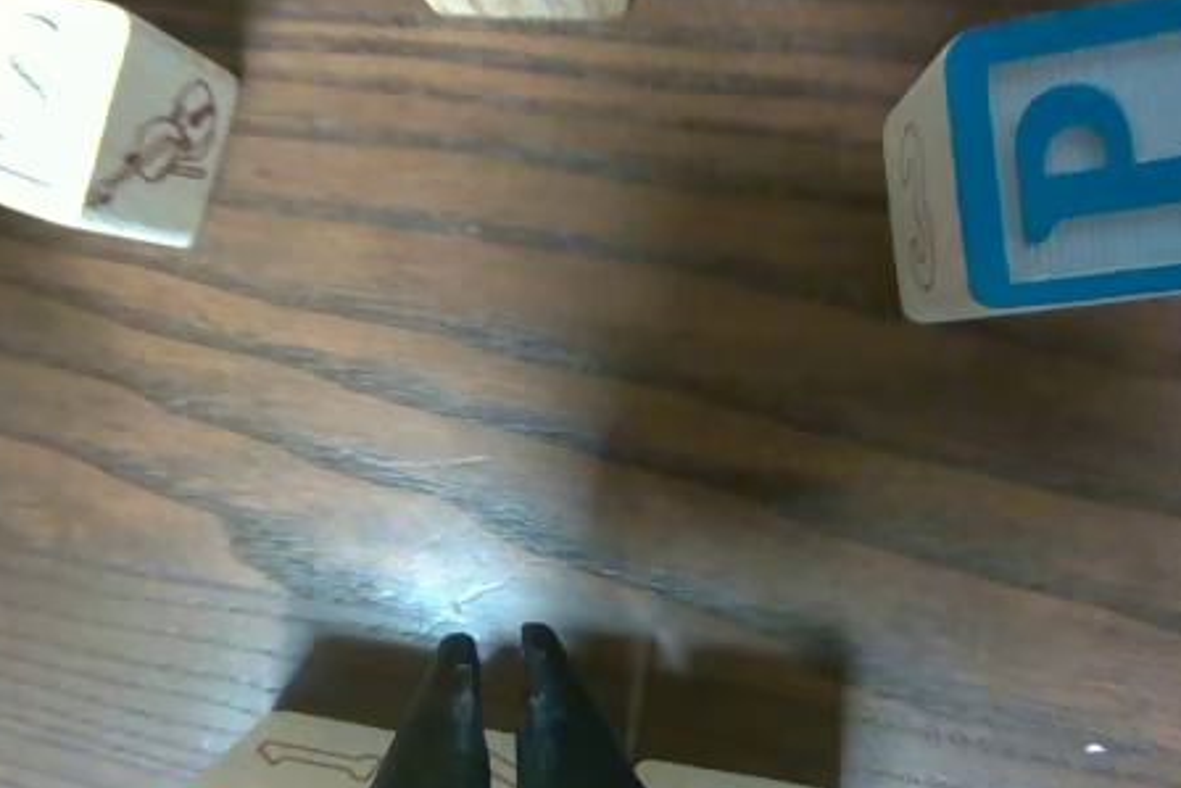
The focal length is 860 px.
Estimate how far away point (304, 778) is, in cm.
12.2
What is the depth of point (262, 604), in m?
0.143
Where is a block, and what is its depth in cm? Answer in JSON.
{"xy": [1095, 135], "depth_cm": 8.5}
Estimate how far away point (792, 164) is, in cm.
12.0
